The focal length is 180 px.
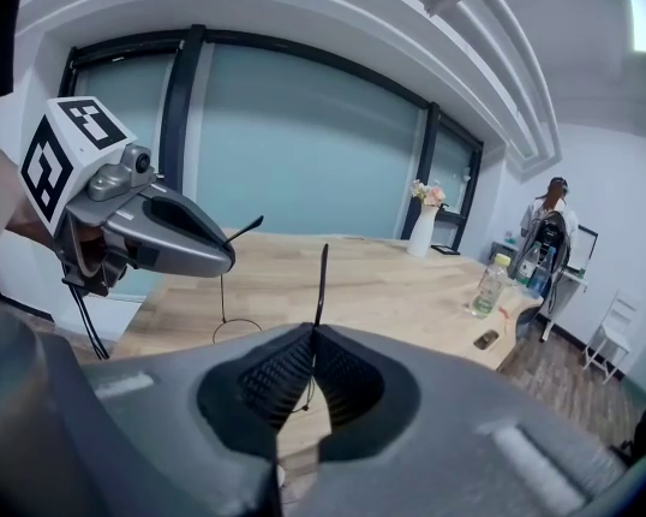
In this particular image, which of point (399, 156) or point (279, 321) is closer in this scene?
point (279, 321)

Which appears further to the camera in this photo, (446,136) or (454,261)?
(446,136)

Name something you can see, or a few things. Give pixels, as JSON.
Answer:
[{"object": "phone", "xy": [485, 342]}, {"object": "bottle", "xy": [488, 284]}]

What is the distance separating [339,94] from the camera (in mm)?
870

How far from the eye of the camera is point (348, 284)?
49.5 centimetres

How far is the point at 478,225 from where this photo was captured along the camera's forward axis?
5.168 feet

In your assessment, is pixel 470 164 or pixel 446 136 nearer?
pixel 446 136

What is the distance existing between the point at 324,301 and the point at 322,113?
3.547ft

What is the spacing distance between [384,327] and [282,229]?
0.937m

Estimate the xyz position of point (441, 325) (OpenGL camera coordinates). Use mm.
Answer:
(275, -159, -382)

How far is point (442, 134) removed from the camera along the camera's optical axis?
4.056 ft

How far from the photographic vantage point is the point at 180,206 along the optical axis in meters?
0.137

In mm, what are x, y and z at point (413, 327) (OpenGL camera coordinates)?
(195, -150, -366)

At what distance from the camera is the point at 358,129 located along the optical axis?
101.3cm

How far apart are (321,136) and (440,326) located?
110.6 cm

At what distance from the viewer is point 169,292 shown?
0.308 meters

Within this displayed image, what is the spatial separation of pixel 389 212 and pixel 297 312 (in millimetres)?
1269

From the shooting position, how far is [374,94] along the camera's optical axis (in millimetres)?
929
